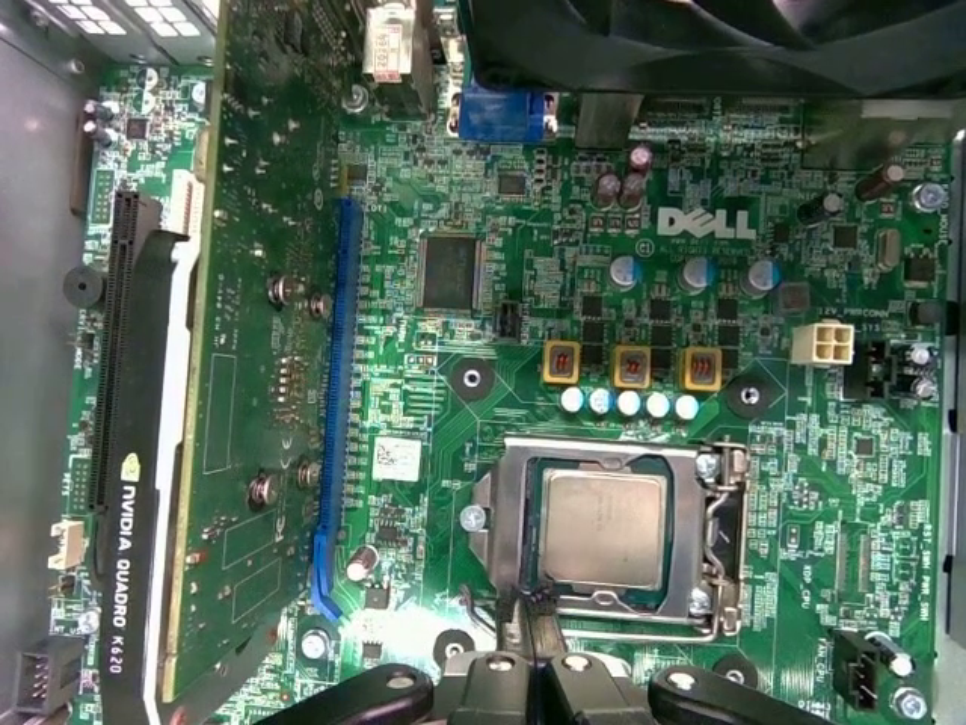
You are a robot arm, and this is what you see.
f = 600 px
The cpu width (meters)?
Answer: Looks like 0.032 metres.
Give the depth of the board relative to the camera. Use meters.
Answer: 0.163 metres from the camera.
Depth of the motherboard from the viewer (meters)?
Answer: About 0.163 metres from the camera.
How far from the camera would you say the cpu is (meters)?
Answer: Its depth is about 0.157 metres.
